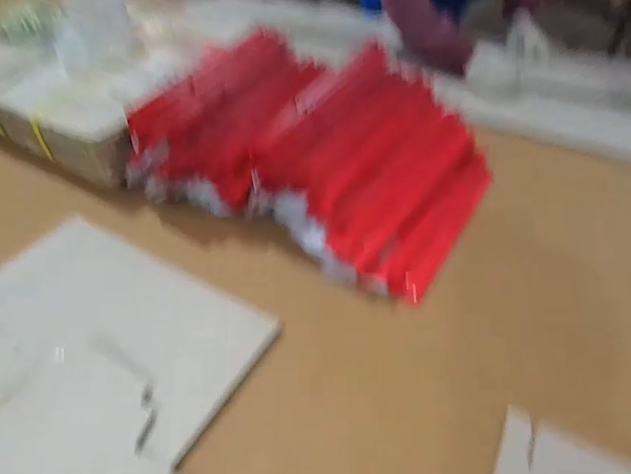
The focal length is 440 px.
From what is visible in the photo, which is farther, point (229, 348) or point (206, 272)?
point (206, 272)

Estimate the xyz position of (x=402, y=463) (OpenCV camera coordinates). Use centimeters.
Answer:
(9.0, 23.5, 45.3)

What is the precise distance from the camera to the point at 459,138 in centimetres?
71.2

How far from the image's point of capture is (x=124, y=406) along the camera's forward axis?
17.75 inches

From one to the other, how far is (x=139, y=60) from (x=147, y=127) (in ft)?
0.685

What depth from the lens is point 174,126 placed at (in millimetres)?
619

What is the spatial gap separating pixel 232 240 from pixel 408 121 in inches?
13.11

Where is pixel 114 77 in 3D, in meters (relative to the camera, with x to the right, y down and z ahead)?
(-0.325, -0.257, 0.714)

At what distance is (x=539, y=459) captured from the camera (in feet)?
1.505

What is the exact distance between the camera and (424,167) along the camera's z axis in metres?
0.651

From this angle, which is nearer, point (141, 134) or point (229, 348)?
point (229, 348)

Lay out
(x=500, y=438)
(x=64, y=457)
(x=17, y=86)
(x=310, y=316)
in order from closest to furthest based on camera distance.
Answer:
(x=64, y=457) → (x=500, y=438) → (x=310, y=316) → (x=17, y=86)

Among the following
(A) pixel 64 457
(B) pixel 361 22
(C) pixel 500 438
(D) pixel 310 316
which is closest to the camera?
(A) pixel 64 457

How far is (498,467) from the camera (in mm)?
447

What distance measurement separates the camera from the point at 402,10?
94.6 cm

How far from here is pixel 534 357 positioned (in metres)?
0.551

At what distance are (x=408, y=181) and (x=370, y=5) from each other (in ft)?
2.773

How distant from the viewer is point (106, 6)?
723 mm

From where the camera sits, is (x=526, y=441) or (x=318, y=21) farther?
(x=318, y=21)

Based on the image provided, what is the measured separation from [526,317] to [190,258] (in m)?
0.467

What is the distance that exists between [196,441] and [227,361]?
8.7cm

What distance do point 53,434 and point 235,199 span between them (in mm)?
337

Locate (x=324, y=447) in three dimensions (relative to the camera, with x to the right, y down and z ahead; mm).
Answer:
(10, 223, 463)
